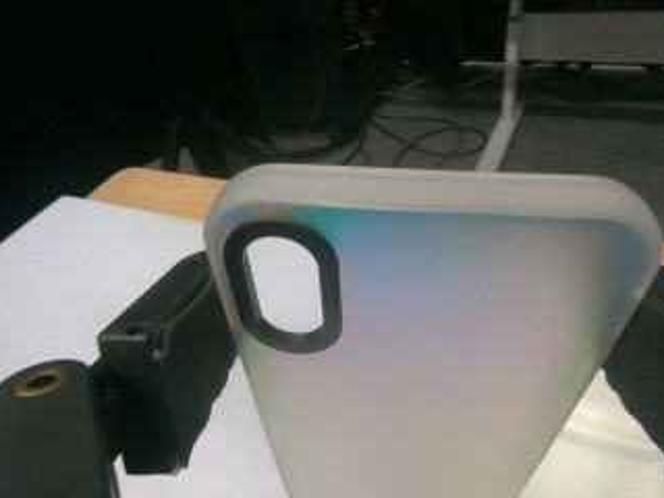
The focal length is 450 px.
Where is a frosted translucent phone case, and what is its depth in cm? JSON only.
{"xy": [488, 270], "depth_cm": 6.9}
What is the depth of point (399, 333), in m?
0.077
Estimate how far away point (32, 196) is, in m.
1.132
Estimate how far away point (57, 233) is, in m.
0.523
